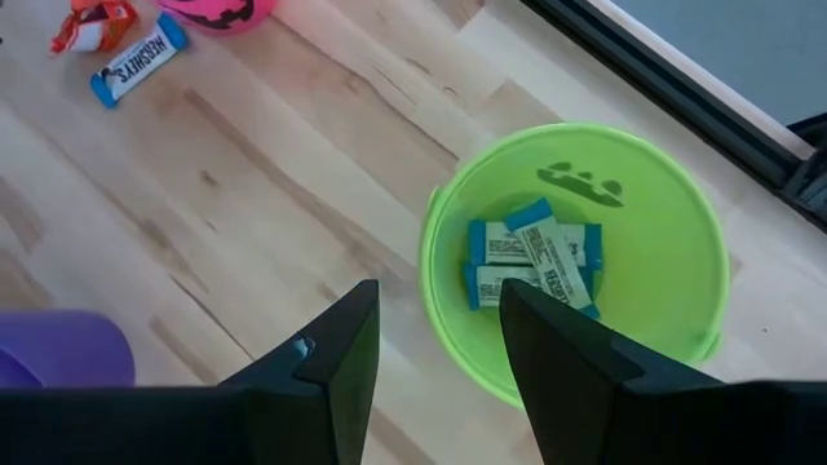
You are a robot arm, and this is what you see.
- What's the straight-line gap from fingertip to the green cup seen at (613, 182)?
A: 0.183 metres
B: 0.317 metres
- A
